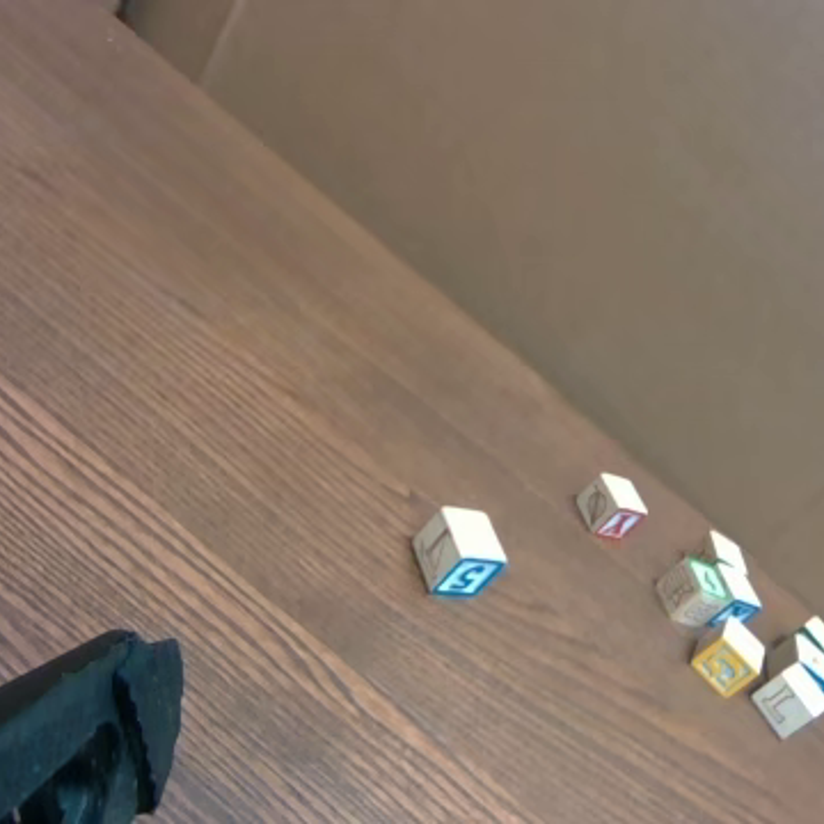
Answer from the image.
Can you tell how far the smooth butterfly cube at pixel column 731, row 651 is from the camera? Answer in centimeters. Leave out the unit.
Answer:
44.4
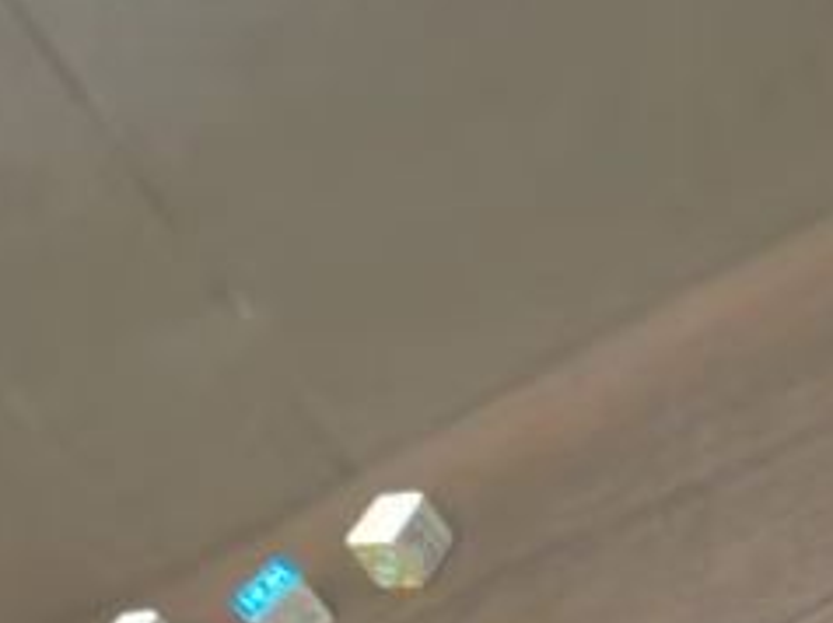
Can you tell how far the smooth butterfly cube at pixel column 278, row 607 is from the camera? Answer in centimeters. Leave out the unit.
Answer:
50.8
